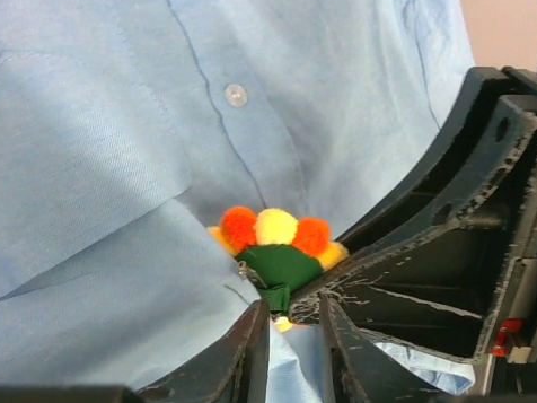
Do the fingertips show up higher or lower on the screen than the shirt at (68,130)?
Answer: In the photo, the fingertips appear lower than the shirt at (68,130).
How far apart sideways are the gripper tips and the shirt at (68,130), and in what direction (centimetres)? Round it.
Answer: The left/right gap between the gripper fingers and the shirt at (68,130) measures 8 cm to the left.
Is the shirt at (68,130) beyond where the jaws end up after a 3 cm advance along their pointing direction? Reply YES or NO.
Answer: YES.
